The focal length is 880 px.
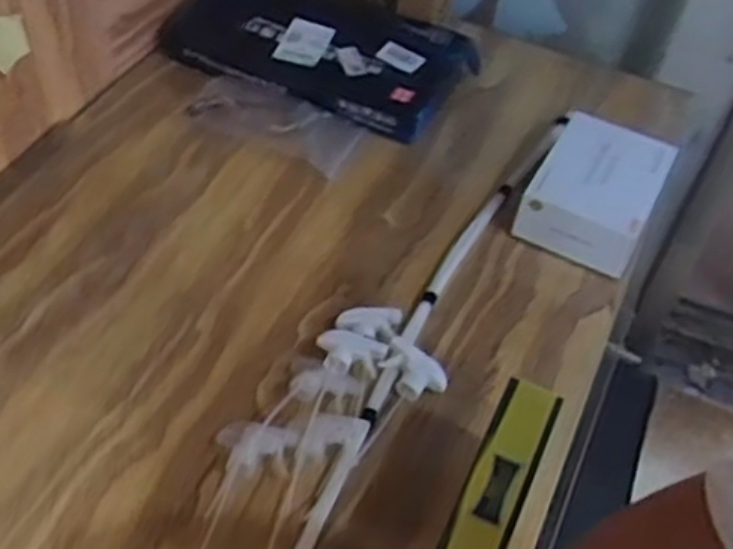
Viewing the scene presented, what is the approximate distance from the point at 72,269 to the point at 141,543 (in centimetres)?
48.3

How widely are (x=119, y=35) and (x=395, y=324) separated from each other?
698 mm

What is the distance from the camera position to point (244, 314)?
45.48 inches

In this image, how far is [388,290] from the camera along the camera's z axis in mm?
1230

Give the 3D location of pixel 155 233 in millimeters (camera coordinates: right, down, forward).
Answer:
(-321, -63, 1343)

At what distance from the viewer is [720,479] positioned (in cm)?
51.0

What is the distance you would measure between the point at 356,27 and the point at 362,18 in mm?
18

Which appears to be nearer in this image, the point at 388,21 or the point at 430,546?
the point at 430,546

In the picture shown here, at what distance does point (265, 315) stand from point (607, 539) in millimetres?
690

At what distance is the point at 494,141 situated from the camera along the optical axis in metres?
1.480

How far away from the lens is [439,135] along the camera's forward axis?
1.443 meters

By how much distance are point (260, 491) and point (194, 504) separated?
0.307ft

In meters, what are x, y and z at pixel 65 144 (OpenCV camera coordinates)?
(-0.440, -0.190, 1.293)

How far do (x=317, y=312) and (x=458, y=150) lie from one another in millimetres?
419

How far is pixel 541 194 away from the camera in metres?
1.256

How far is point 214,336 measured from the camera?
1.119 m

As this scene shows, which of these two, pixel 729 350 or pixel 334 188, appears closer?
pixel 334 188

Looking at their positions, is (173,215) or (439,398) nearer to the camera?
(439,398)

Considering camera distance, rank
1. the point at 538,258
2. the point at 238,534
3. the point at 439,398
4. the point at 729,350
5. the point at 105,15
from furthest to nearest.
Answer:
the point at 729,350 → the point at 105,15 → the point at 538,258 → the point at 439,398 → the point at 238,534

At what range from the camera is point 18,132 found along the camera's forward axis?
129.0cm

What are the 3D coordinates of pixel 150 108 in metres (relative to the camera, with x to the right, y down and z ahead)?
(-0.347, -0.267, 1.424)

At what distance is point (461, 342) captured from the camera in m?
1.144

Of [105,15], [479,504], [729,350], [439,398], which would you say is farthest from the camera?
[729,350]
